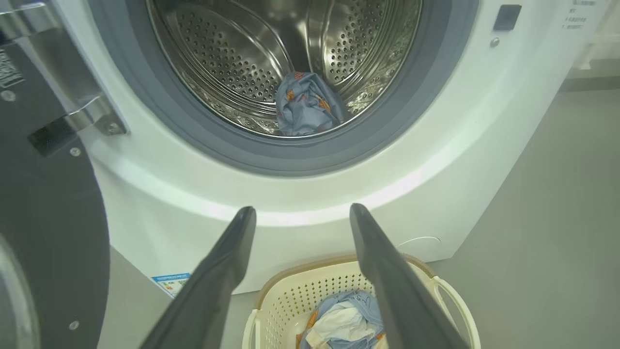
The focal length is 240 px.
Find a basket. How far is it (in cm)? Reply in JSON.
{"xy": [298, 289], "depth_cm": 39.2}
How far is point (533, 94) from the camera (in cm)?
24.6
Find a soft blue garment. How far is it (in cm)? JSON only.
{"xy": [311, 108], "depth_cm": 35.9}
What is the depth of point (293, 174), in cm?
30.0
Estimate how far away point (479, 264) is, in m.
0.480
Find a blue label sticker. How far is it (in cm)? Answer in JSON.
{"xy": [171, 282], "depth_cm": 39.4}
